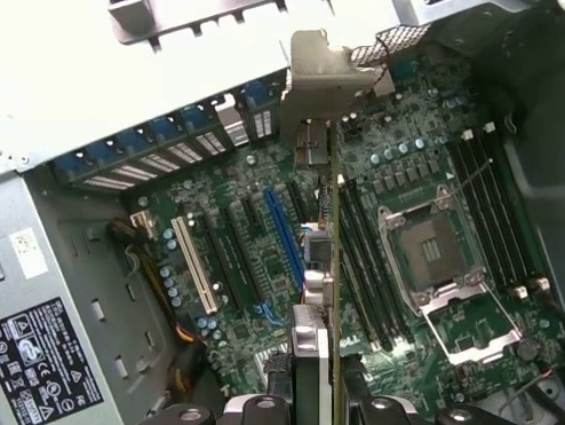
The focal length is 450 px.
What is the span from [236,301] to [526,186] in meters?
0.27

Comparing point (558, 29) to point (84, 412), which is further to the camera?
point (558, 29)

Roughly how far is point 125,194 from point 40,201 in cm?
13.6

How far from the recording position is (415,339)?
1.281 ft

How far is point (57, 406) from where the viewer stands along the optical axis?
24.7cm

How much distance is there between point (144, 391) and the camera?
290 millimetres

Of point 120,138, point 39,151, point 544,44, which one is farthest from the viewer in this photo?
point 544,44

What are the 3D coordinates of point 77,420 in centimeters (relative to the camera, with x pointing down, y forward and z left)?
(11.7, 24.7, 11.5)

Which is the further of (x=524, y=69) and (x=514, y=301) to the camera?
(x=514, y=301)

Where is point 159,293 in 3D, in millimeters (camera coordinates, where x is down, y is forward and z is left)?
(69, 382, 105)

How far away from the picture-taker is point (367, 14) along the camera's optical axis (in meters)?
0.25

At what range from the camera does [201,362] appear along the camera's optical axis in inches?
13.28

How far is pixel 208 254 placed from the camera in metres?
0.39

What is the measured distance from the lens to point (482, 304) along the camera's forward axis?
1.288 feet

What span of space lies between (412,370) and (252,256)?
0.17 metres

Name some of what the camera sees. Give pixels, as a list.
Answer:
- gpu [320,297]

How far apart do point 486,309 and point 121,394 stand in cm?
30.7

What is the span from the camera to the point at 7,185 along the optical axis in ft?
0.81
